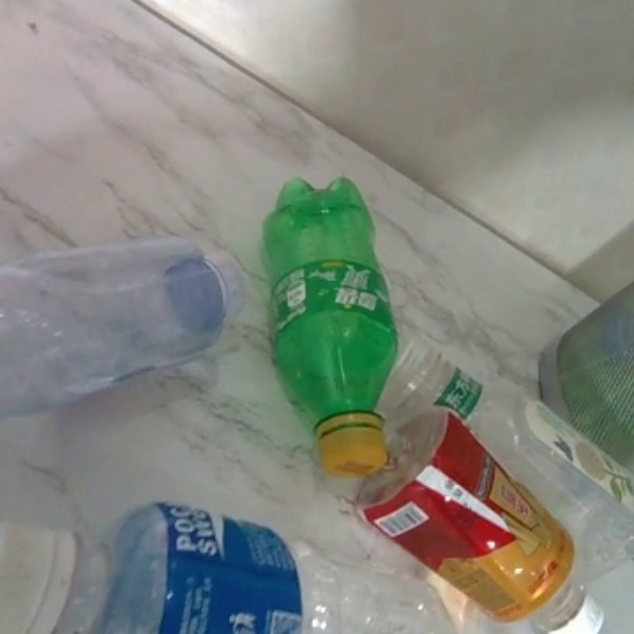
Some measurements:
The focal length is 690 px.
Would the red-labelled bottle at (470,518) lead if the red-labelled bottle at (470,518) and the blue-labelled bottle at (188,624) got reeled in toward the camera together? No
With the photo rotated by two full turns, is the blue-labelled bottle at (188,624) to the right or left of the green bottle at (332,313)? Left
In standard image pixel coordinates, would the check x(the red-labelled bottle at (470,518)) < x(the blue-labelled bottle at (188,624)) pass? No
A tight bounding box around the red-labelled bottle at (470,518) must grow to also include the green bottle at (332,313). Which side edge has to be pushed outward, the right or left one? Left
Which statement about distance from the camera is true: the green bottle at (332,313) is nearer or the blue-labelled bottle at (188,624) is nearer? The blue-labelled bottle is nearer
